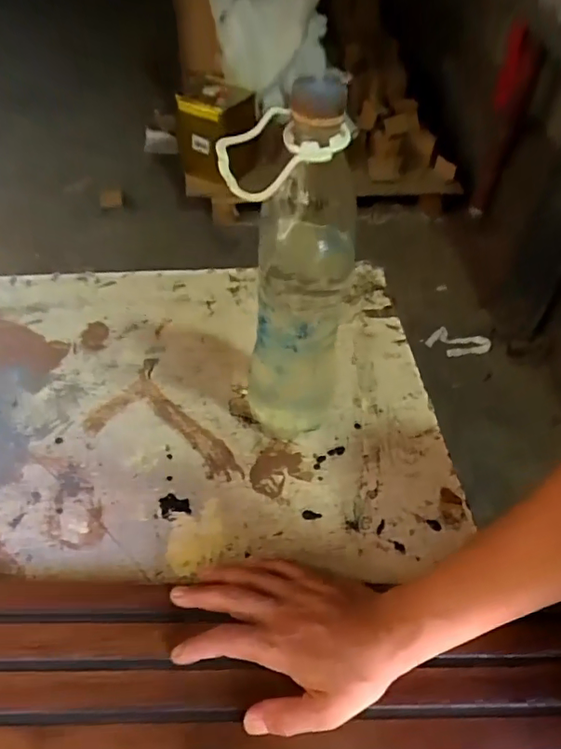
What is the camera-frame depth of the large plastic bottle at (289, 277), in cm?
39.8
